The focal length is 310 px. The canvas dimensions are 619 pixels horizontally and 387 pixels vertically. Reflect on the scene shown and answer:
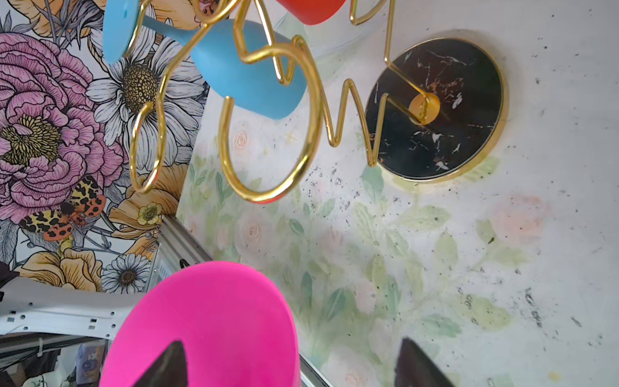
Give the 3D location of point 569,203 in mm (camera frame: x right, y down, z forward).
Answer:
(229, 8, 290)

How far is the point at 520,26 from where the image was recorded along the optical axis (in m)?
0.32

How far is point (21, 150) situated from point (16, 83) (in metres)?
0.12

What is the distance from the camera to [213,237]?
2.107ft

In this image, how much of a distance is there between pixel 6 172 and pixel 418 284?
2.412ft

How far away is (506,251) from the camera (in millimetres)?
316

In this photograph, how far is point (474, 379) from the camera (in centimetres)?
32.5

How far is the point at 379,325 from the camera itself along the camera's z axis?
393mm

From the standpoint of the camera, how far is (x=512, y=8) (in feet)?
1.08

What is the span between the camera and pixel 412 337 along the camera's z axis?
0.37 meters

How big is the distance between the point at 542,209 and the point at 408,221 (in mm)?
127

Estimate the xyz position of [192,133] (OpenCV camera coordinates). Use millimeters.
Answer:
(-307, -144, 778)

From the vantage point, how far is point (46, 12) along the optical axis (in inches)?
20.22

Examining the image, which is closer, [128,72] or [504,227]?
[504,227]

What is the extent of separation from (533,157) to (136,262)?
2.783 ft

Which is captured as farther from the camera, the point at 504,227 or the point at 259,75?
the point at 504,227

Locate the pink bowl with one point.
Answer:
(211, 343)

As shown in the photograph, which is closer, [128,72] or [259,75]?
[259,75]
